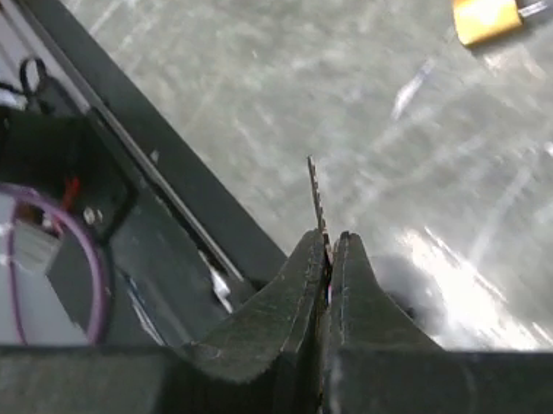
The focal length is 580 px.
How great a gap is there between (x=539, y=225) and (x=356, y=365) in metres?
0.240

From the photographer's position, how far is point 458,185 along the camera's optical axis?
27.4cm

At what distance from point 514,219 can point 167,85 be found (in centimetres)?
29.1

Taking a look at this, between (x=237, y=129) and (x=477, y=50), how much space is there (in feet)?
0.559

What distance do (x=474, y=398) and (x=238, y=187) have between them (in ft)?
1.144

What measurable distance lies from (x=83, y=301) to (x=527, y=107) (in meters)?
0.352

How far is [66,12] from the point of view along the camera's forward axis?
584 mm

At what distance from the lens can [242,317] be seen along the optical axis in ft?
0.304

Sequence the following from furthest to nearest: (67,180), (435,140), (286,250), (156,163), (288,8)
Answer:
(67,180) > (156,163) > (288,8) > (286,250) > (435,140)

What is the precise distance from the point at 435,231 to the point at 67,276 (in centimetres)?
31.8

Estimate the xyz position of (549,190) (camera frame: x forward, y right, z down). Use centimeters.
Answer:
(24.4, 12.2, -0.7)

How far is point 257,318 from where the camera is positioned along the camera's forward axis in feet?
0.301

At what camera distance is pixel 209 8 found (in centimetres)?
42.9

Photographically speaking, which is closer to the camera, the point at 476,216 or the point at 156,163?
the point at 476,216

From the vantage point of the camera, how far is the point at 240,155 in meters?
0.381

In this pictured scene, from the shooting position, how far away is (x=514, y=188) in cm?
25.5

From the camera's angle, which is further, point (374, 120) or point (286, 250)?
point (286, 250)

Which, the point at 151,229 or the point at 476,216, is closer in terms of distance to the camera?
the point at 476,216

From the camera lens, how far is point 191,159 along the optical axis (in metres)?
0.416

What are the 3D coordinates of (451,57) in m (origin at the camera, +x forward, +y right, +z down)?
(0.287, 0.091, -0.078)

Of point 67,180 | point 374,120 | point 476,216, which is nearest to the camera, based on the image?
point 476,216

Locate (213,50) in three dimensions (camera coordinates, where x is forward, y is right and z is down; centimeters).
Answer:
(41.8, -4.5, -11.3)

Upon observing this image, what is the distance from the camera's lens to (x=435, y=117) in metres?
0.288
